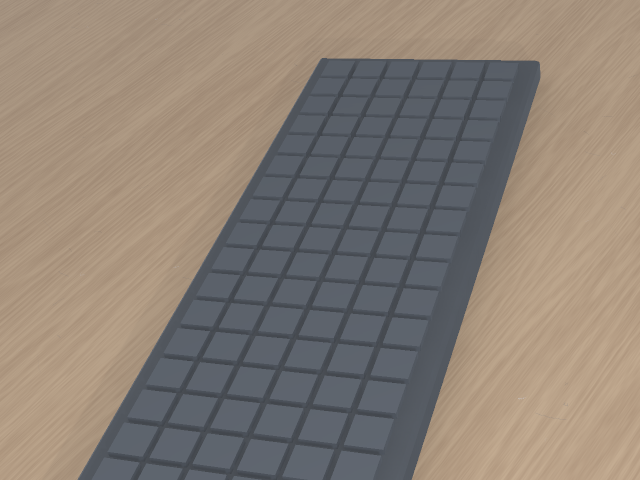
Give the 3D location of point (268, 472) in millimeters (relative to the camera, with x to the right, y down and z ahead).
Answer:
(-20, 89, 461)

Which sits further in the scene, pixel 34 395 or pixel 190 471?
pixel 34 395

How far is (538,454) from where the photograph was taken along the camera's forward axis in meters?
0.467

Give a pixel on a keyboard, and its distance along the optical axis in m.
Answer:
[332, 283], 0.542 m

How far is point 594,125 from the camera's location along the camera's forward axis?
0.632 meters

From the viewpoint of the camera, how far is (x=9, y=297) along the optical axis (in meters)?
0.603

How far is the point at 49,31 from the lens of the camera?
832mm

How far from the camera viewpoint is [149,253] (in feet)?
2.007

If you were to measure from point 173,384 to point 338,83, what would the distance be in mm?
237

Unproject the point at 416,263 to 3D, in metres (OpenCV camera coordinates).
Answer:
(0.044, 0.011, 0.543)

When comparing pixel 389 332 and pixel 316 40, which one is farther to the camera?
pixel 316 40

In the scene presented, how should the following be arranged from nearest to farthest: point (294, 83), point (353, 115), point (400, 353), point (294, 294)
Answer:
point (400, 353)
point (294, 294)
point (353, 115)
point (294, 83)

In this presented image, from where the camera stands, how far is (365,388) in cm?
48.7

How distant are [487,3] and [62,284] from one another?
328 millimetres

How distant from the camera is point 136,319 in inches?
22.54

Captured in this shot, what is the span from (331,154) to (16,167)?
7.78 inches

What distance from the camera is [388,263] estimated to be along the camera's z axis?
54.6cm

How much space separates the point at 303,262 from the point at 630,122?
198 millimetres
